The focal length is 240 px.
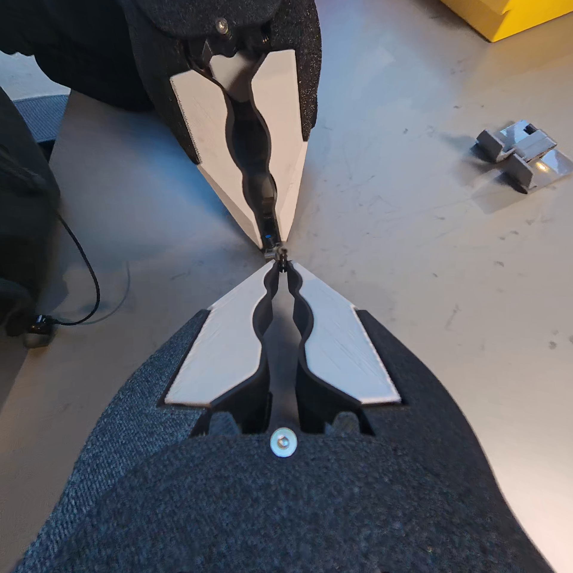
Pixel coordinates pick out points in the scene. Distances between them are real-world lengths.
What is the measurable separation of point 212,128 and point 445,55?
249 mm

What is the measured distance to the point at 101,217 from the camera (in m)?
0.196

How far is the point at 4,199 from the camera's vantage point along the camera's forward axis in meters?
0.161

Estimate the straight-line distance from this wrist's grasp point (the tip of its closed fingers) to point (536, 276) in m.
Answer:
0.161

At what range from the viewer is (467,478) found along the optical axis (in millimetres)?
50

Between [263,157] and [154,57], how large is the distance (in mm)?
96

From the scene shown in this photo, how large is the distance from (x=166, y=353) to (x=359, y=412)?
0.197 ft

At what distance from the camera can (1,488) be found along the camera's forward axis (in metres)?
0.138

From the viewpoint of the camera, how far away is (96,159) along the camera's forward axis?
0.711 ft

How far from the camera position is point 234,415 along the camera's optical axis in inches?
2.70

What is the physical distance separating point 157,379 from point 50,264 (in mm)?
191

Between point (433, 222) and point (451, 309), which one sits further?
point (433, 222)

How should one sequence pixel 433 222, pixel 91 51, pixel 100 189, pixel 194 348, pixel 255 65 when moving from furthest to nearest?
pixel 91 51, pixel 100 189, pixel 433 222, pixel 255 65, pixel 194 348

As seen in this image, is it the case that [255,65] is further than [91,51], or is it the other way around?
[91,51]

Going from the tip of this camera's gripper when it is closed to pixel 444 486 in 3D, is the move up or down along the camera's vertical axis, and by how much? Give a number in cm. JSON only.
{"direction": "down", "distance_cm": 5.2}

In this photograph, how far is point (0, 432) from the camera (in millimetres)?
148

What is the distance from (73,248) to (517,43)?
1.410ft

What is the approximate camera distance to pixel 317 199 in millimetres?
186

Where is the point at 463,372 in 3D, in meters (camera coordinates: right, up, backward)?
(0.103, -0.050, -0.140)

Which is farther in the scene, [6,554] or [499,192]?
[499,192]

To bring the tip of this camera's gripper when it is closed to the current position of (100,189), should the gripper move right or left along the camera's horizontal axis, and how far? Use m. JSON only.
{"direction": "left", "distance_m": 0.159}

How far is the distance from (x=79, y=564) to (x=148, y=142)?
0.880ft

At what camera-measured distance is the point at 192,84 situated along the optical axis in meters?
0.125

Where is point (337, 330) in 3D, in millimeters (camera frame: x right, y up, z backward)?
(18, -16, -86)

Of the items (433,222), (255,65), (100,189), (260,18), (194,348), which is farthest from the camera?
(100,189)

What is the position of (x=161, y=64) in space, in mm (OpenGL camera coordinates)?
(-63, 112, -121)

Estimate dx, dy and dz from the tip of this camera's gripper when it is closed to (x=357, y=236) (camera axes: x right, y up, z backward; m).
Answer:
(0.051, 0.022, -0.021)
